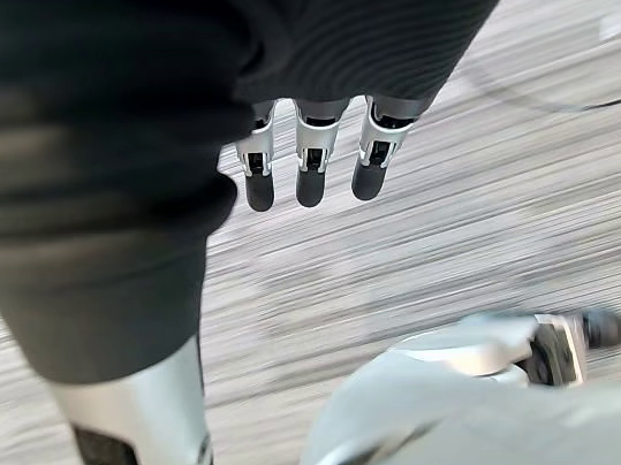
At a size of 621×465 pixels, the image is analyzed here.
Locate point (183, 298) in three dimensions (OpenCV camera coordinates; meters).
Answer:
(-0.023, 0.012, 0.062)

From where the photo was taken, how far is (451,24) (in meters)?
0.07

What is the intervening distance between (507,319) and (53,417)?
2.523ft

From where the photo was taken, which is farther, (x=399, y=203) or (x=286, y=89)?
(x=399, y=203)

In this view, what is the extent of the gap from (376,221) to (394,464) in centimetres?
41.5

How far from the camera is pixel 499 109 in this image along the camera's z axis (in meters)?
0.58

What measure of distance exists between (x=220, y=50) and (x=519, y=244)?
0.58 metres

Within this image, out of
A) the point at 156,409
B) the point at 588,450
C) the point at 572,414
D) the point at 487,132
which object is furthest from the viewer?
the point at 487,132

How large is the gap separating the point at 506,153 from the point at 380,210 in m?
0.21

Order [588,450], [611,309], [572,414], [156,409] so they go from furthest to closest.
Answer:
[611,309] > [572,414] > [588,450] > [156,409]

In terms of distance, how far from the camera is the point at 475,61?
615 millimetres

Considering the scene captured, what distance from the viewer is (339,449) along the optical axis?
0.21m

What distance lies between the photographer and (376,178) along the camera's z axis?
0.592 ft

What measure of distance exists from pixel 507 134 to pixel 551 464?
1.658ft

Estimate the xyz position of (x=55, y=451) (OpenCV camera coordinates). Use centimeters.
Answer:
(-44.6, 38.6, 58.3)

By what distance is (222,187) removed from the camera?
62 millimetres

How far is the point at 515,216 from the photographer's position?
539mm

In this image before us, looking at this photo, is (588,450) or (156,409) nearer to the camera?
(156,409)

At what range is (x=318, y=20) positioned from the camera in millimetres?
61

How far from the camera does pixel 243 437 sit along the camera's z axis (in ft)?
1.74

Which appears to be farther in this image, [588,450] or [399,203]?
[399,203]

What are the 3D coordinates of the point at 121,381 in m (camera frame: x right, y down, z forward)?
(-0.032, 0.026, 0.058)
